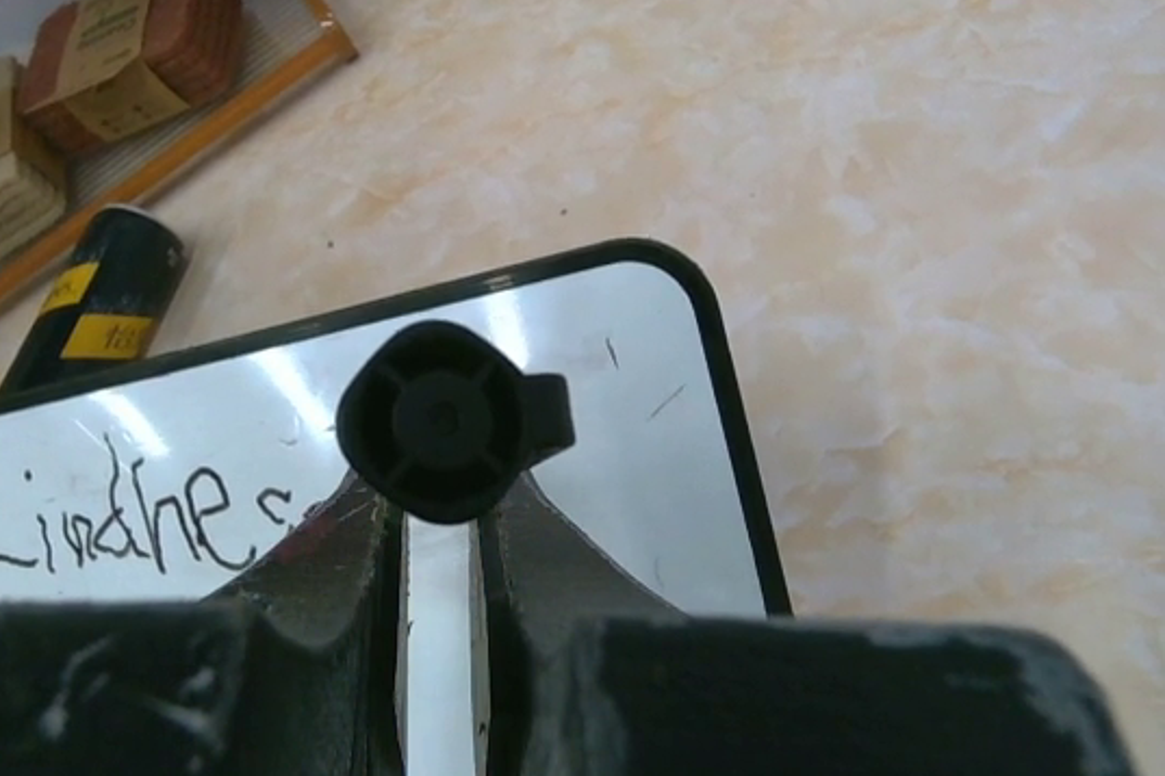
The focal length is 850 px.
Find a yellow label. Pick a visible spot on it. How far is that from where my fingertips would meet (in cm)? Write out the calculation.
Where the fingertips would meet: pixel (449, 439), depth ≈ 14.9 cm
Yellow label: pixel (103, 337), depth ≈ 46.6 cm
Forward = object depth − fingertip depth = 46.6 − 14.9 = 31.7 cm
Right of the fingertips ≈ -19.9 cm
Down from the fingertips ≈ -1.3 cm
Distance = √(forward² + right² + down²) = √(31.7² + (-19.9)² + (-1.3)²) = 37.5 cm
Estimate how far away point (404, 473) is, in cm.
8.2
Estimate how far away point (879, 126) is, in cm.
37.4
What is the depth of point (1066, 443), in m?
0.282
